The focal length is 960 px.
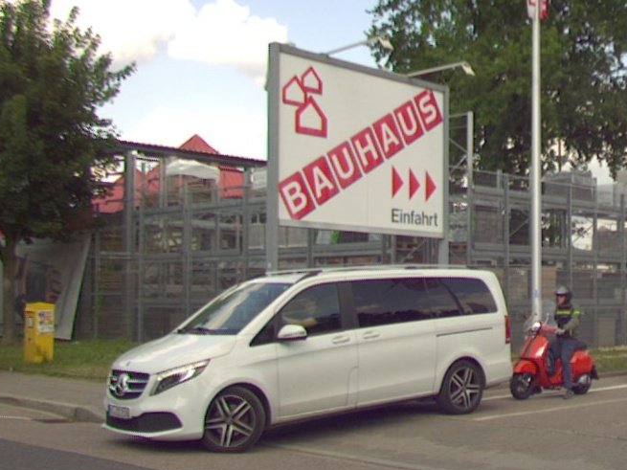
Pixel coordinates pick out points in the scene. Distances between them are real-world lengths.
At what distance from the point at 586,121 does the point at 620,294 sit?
8.71 meters

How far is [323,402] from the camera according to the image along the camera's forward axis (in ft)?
35.7

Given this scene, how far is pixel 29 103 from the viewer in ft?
91.2

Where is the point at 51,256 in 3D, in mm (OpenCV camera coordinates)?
(-7846, 673, 31748)

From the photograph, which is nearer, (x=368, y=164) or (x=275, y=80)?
(x=275, y=80)

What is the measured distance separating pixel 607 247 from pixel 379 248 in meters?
8.69

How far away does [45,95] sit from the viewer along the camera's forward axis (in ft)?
90.8

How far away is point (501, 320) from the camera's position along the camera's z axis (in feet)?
41.0

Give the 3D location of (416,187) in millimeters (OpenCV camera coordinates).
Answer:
(1992, -884, 18195)

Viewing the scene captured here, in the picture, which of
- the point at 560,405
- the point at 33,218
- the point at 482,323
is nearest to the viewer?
the point at 482,323

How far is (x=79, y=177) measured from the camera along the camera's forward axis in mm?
28258

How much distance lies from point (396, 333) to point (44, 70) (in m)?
18.2

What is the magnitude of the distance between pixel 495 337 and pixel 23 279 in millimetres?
23437

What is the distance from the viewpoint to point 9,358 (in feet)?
81.9

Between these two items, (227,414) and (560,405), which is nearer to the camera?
(227,414)

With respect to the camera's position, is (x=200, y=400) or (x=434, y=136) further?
(x=434, y=136)

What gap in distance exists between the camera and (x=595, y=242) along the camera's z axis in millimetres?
26505

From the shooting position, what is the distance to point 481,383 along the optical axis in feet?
40.0

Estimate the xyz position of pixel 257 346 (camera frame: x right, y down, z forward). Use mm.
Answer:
(-560, 1174, 10556)

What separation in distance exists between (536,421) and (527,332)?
10.7 feet

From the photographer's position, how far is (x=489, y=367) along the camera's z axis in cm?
1234

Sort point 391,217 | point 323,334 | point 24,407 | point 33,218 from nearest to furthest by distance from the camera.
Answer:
point 323,334 → point 24,407 → point 391,217 → point 33,218

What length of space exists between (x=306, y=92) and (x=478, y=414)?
6.75 meters
